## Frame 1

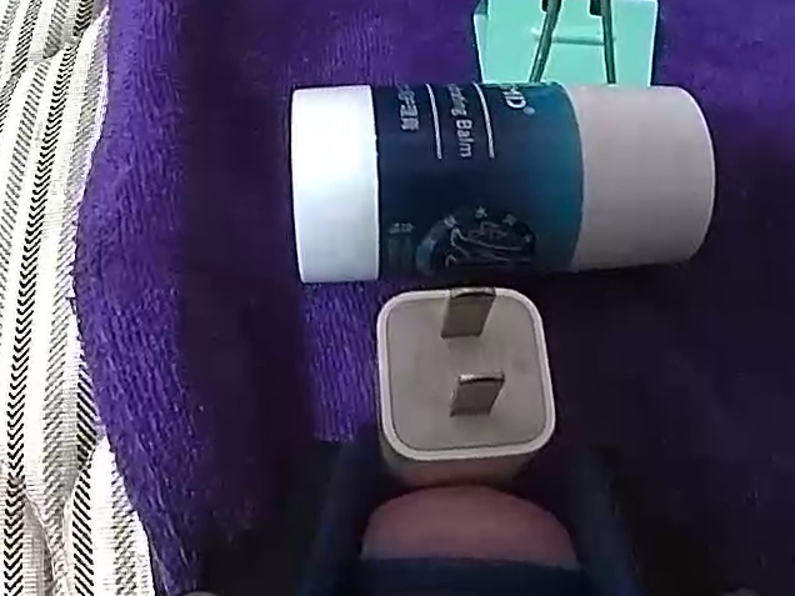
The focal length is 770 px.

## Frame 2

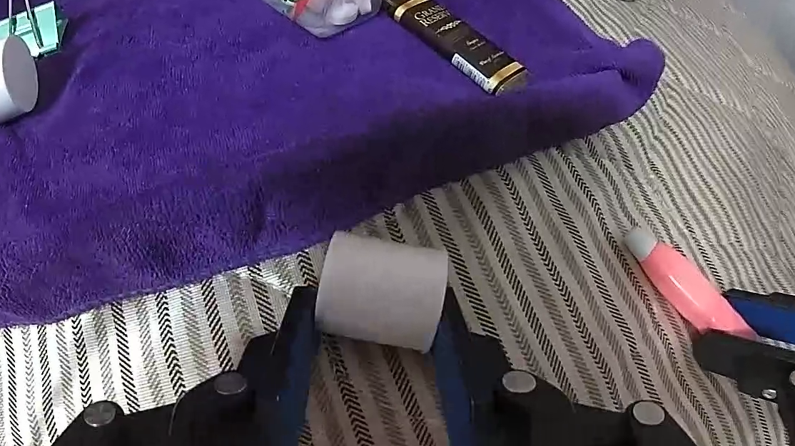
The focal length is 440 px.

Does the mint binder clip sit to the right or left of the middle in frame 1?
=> Right
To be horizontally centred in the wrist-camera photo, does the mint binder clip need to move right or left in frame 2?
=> Right
